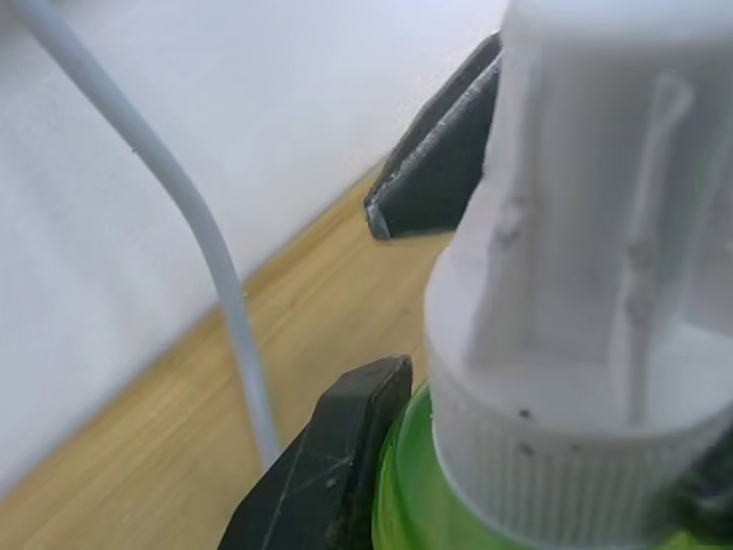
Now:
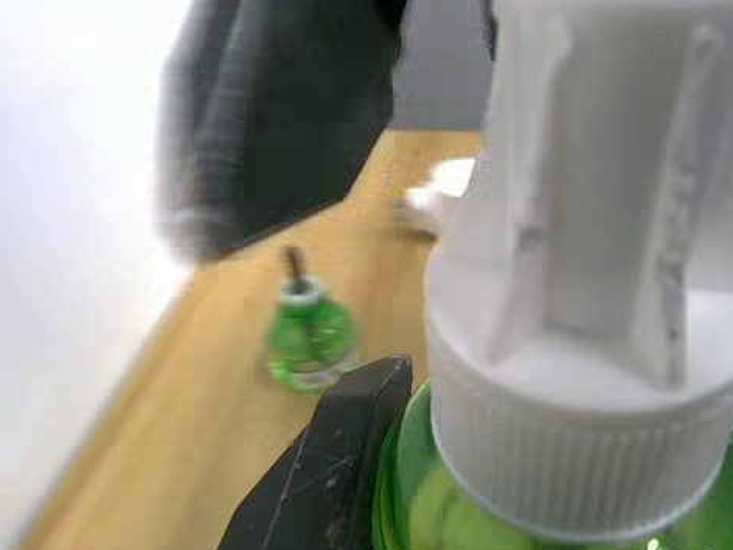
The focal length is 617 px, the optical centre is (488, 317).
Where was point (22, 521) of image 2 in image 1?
[240, 263]
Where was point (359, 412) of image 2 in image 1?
on the gripper
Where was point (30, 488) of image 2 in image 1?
[253, 236]
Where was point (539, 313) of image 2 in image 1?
moved
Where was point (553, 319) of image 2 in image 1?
moved
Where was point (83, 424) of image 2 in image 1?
[308, 197]
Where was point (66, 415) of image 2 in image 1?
[298, 181]
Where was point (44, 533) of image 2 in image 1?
[255, 281]
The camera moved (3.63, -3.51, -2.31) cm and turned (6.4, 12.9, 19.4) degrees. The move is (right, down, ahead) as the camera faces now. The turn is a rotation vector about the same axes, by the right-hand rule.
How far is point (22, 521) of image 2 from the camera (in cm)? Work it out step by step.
Match in image 1: (240, 263)
Lens distortion: small
Without the rotation = (240, 263) rotated by (-6.4, -12.9, -19.4) degrees = (68, 451)
Parallax in y = 451 - 521 = -70 px
Pixels from centre = 451 - 317 = 134 px
Depth = (focal length · move down - pixels from centre · move ahead) / parallax = (617 · (-3.51) - 134 · (-2.31)) / (-70) = (-2165.67 - (-309.54)) / (-70) = -1856.13 / (-70) = 26.5 cm
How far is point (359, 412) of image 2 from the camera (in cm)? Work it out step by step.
Match in image 1: it moves with the camera, so can't triangulate
Estimated depth ≈ 7.2 cm
